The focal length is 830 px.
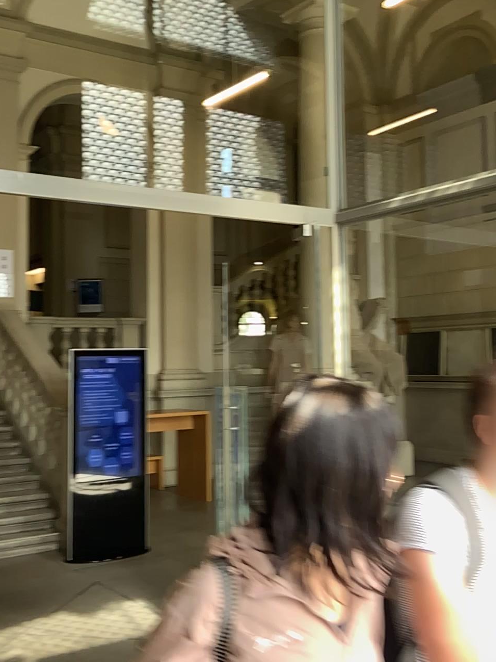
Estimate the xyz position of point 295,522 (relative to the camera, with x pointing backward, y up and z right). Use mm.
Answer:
(-1318, -298, 74)

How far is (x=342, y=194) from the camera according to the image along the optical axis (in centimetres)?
376

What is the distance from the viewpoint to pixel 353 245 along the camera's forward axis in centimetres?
376

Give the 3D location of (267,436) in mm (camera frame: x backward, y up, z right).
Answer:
(-1370, -172, 33)

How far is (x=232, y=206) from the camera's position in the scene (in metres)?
3.58

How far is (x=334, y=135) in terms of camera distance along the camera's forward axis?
3765mm

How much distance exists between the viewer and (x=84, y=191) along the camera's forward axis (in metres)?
3.08

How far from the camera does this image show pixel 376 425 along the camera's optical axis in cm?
133

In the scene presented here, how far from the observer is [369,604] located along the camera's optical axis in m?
1.37

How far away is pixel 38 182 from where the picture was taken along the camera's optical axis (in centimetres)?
304

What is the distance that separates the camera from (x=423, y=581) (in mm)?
1389

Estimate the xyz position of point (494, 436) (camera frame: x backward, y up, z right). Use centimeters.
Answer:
(-157, -20, 46)

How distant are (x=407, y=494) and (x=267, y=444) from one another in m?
0.44
